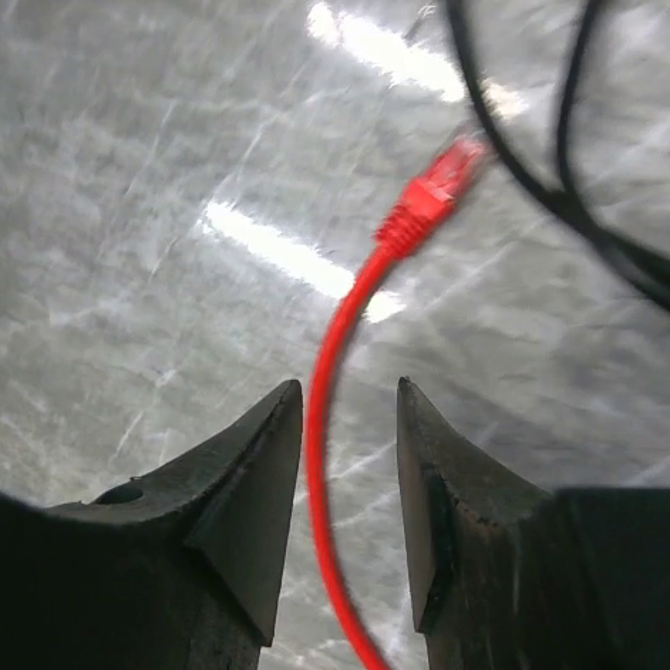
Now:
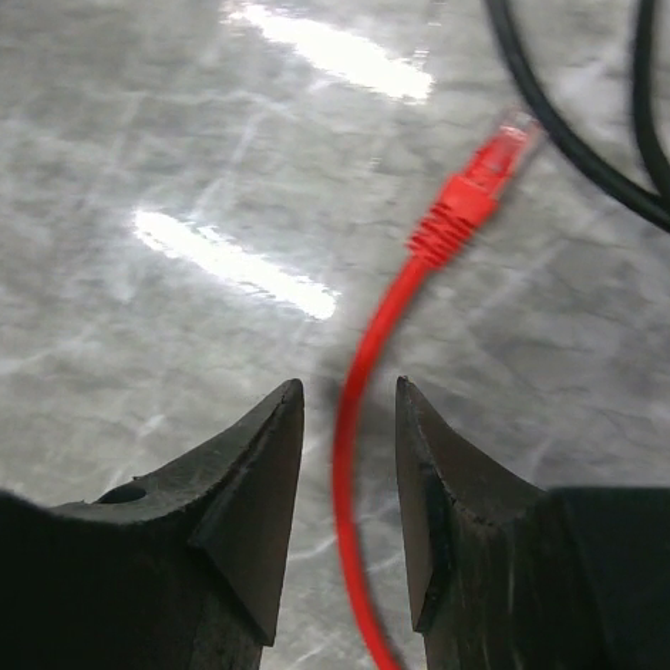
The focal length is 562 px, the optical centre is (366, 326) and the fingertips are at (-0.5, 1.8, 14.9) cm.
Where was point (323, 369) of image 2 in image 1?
[304, 341]
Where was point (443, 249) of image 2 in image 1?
[405, 242]
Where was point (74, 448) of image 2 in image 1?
[106, 392]
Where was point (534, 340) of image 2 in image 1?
[486, 329]
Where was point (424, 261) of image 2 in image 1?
[388, 251]
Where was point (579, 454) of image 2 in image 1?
[523, 438]
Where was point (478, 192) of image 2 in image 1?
[435, 194]
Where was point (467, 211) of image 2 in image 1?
[424, 210]
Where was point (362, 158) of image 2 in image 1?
[346, 161]
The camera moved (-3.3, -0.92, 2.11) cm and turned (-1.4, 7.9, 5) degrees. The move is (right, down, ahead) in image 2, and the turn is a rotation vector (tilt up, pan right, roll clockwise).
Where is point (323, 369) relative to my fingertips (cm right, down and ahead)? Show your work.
In image 1: (304, 341)
Lens distortion: small
Without the rotation = (304, 341) rotated by (1.4, -7.9, -5) degrees = (225, 336)
Parallax in x = 225 − 323 = -98 px
Pixels from centre = 225 − 366 = -141 px
Depth = (focal length × move right − pixels from centre × move ahead) ÷ parallax = (562 × (-3.3) − (-141) × 2.11) ÷ (-98) = (-1854.6 − (-297.51)) ÷ (-98) = -1557.09 ÷ (-98) = 15.9 cm
Right of the camera = (x − centre x) × depth ÷ focal length = (323 − 366) × 15.9 ÷ 562 = -1.2 cm
Down from the camera = (y − centre y) × depth ÷ focal length = (369 − 326) × 15.9 ÷ 562 = 1.2 cm
From the fingertips = (right, down, depth) − fingertips = (-1.2, 1.2, 15.9) − (-0.5, 1.8, 14.9) = (-0.7, -0.6, 1.0) cm
Between the fingers? maybe
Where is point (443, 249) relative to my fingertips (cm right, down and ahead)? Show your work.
In image 1: (405, 242)
Lens distortion: small
Without the rotation = (405, 242) rotated by (1.4, -7.9, -5) degrees = (319, 228)
Parallax in x = 319 − 443 = -124 px
Pixels from centre = 319 − 366 = -47 px
Depth = (focal length × move right − pixels from centre × move ahead) ÷ parallax = (562 × (-3.3) − (-47) × 2.11) ÷ (-124) = (-1854.6 − (-99.17)) ÷ (-124) = -1755.43 ÷ (-124) = 14.2 cm
Right of the camera = (x − centre x) × depth ÷ focal length = (443 − 366) × 14.2 ÷ 562 = 1.9 cm
Down from the camera = (y − centre y) × depth ÷ focal length = (249 − 326) × 14.2 ÷ 562 = -1.9 cm
From the fingertips = (right, down, depth) − fingertips = (1.9, -1.9, 14.2) − (-0.5, 1.8, 14.9) = (2.4, -3.7, -0.7) cm
Between the fingers? no
